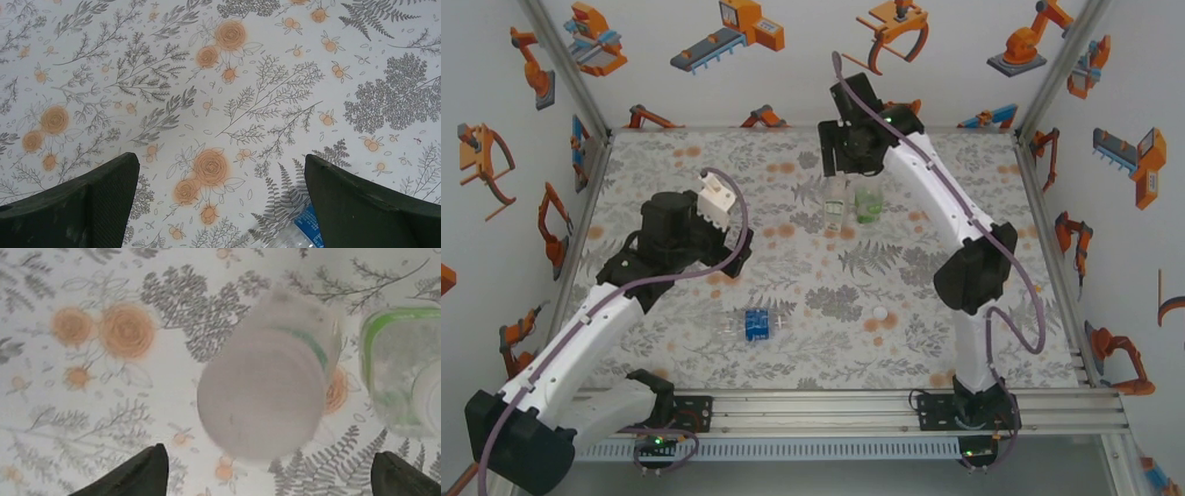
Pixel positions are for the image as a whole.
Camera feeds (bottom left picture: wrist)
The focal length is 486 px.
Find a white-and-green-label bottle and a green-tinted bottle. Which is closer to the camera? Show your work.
White-and-green-label bottle: at (260, 391), depth ≈ 14.7 cm
Green-tinted bottle: at (429, 373), depth ≈ 18.8 cm
Comparison: 14.7 < 18.8
Answer: white-and-green-label bottle
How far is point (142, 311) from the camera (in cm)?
35.0
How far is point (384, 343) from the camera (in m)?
0.23
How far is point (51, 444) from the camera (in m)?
0.38
